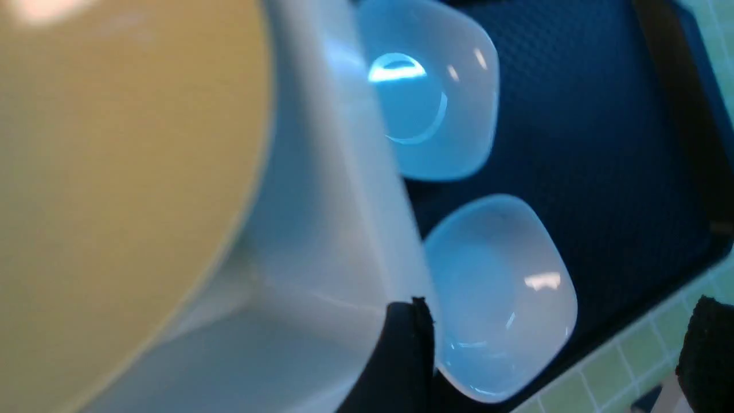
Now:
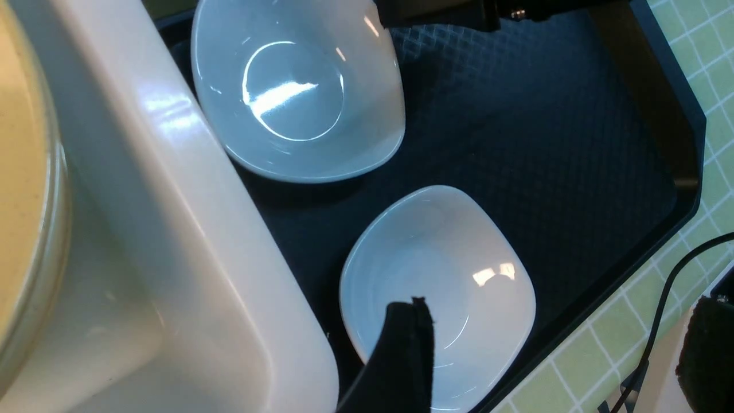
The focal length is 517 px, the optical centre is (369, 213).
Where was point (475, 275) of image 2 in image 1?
[526, 280]
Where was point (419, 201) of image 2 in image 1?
[490, 206]
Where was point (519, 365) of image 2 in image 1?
[552, 368]
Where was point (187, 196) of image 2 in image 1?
[362, 174]
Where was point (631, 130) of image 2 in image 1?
[678, 172]
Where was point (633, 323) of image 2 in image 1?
[656, 347]
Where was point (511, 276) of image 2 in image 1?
[557, 286]
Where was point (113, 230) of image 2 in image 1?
hidden
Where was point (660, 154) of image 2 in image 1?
[701, 198]
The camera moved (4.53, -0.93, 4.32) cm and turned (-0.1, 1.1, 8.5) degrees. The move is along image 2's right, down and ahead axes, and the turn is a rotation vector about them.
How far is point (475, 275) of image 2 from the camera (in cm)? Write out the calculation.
In image 1: (526, 280)
Lens distortion: small
Corrected for the turn = (526, 280) rotated by (0.1, -1.1, -8.5) degrees = (523, 256)
Shift in x = 523 − 475 = 48 px
Pixels from centre = 523 − 369 = 154 px
Depth = (focal length × move right − pixels from centre × move ahead) / shift = (517 × 4.53 − 154 × 4.32) / 48 = (2342.01 − 665.28) / 48 = 1676.73 / 48 = 34.9 cm
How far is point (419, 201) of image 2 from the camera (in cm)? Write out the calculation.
In image 1: (490, 206)
Lens distortion: small
Corrected for the turn = (490, 206) rotated by (0.1, -1.1, -8.5) degrees = (477, 188)
Shift in x = 477 − 419 = 58 px
Pixels from centre = 477 − 369 = 108 px
Depth = (focal length × move right − pixels from centre × move ahead) / shift = (517 × 4.53 − 108 × 4.32) / 58 = (2342.01 − 466.56) / 58 = 1875.45 / 58 = 32.3 cm
